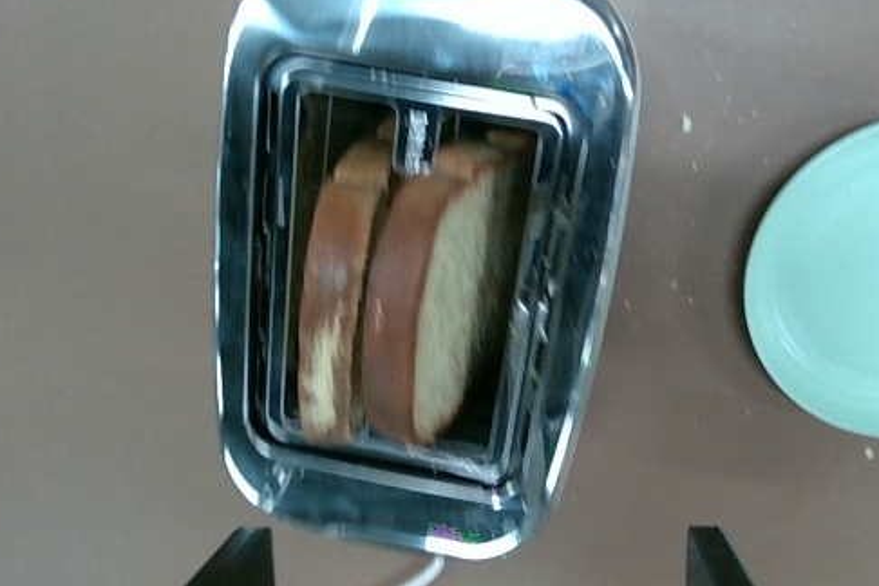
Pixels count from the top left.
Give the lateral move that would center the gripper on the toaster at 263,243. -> left: 9.1 centimeters
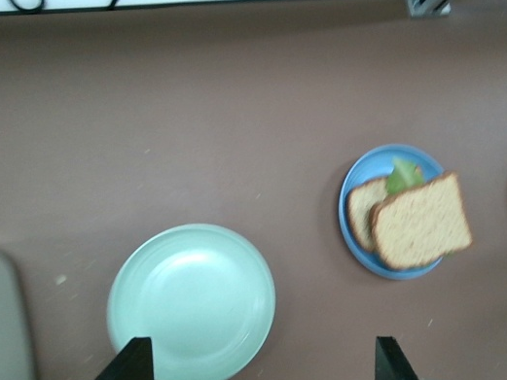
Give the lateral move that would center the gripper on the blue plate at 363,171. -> right: 12.3 centimeters
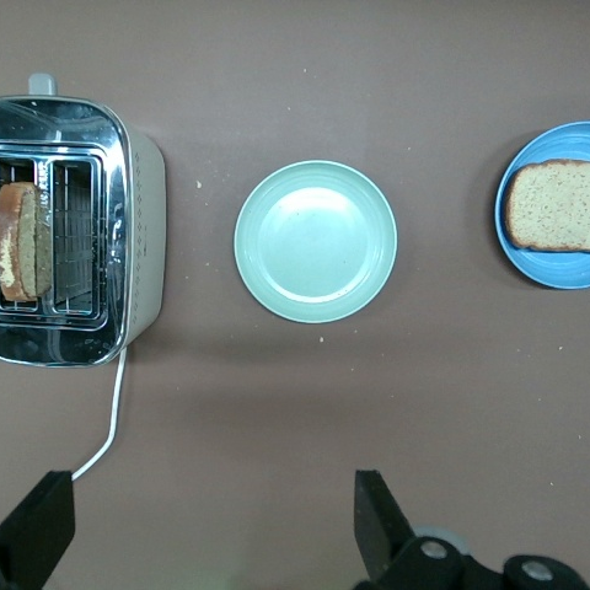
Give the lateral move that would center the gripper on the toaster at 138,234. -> left: 9.5 centimeters
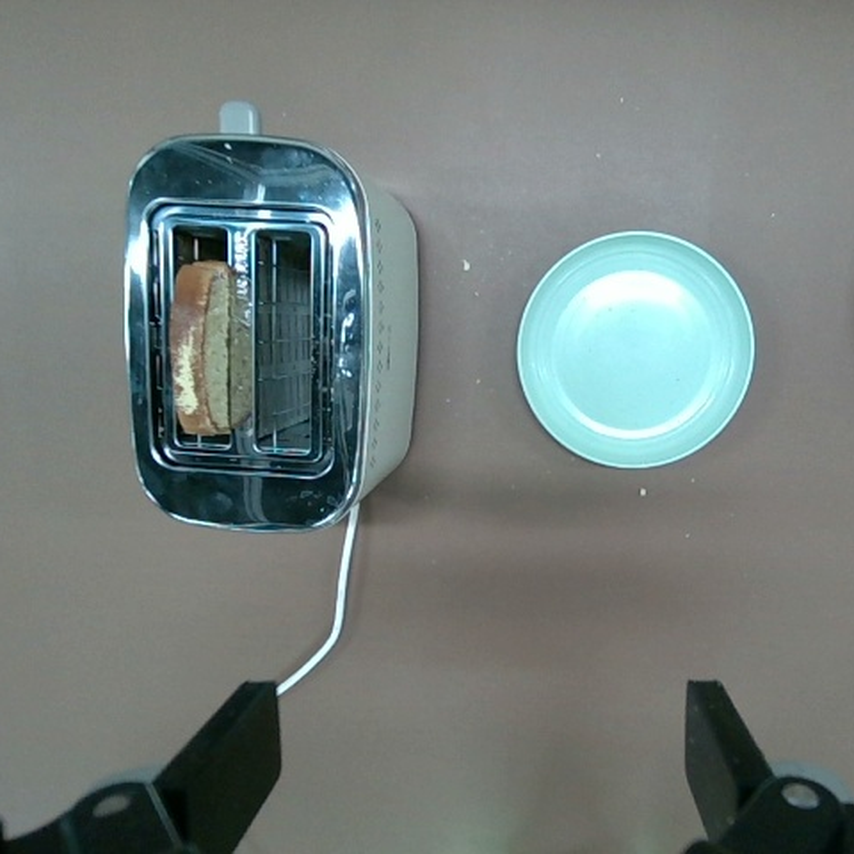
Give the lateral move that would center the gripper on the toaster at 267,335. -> left: 15.9 centimeters
